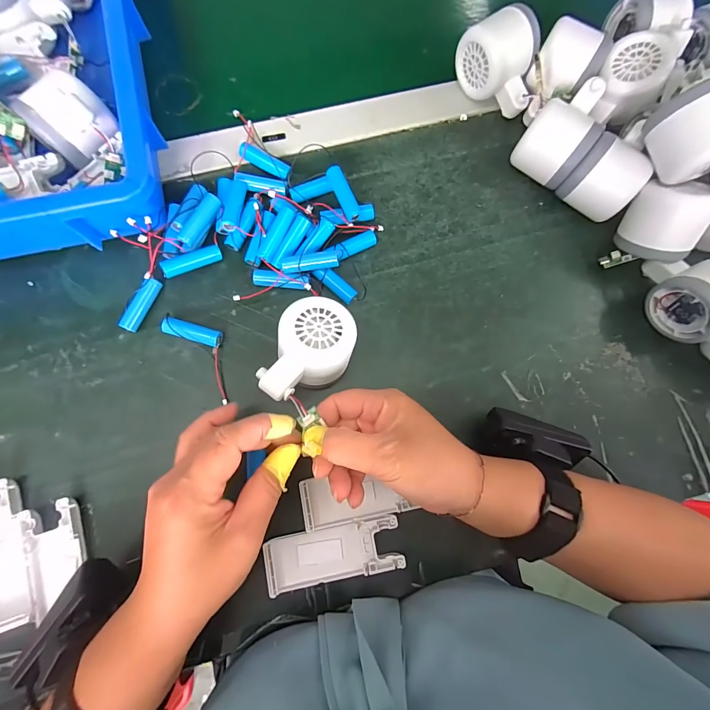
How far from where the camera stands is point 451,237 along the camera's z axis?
0.340 meters

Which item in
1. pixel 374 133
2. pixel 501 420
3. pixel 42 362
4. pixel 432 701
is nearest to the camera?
pixel 432 701

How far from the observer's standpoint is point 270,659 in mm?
233

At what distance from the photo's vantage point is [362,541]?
286 mm

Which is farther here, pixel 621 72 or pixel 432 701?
pixel 621 72

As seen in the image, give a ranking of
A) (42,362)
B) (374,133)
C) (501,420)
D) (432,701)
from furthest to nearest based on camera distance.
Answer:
(374,133), (42,362), (501,420), (432,701)

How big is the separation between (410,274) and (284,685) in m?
0.317

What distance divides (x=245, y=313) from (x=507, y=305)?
0.243m

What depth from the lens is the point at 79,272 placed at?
0.321 m

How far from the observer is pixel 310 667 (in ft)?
0.730

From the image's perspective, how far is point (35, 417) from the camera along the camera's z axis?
0.962 feet

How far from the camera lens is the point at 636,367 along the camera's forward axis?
0.321 m

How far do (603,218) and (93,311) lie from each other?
469 mm

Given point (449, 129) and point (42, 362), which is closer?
point (42, 362)

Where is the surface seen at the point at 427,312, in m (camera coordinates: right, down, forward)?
(0.068, -0.039, 0.327)

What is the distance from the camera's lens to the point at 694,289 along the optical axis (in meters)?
0.287

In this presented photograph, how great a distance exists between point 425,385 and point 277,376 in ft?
0.432

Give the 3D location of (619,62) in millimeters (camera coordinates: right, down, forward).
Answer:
(238, -263, 317)

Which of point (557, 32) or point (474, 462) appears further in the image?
point (557, 32)

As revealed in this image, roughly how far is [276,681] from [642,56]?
56.2cm

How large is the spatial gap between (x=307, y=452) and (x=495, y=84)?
0.373 metres

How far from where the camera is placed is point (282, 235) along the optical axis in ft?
1.031

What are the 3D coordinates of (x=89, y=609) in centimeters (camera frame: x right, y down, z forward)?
(-16.9, 16.2, 22.4)
